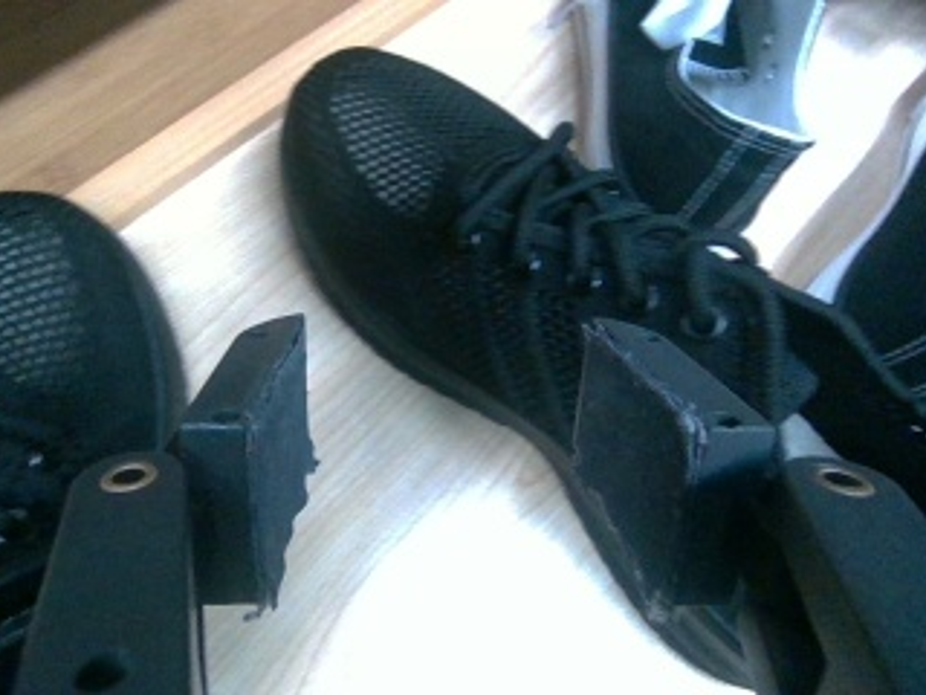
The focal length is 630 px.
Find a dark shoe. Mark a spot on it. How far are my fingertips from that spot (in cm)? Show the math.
Where the fingertips would meet: pixel (441, 389), depth ≈ 11.4 cm
Dark shoe: pixel (693, 125), depth ≈ 22.1 cm
Ahead = object depth - fingertip depth = 22.1 - 11.4 = 10.7 cm
Right of the fingertips ≈ 9.8 cm
Down from the fingertips ≈ -8.6 cm
Distance = sqrt(ahead^2 + right^2 + down^2) = sqrt(10.7^2 + 9.8^2 + (-8.6)^2) = 16.9 cm
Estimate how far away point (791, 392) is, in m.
0.154
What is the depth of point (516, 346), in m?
0.185
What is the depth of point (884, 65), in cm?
32.4
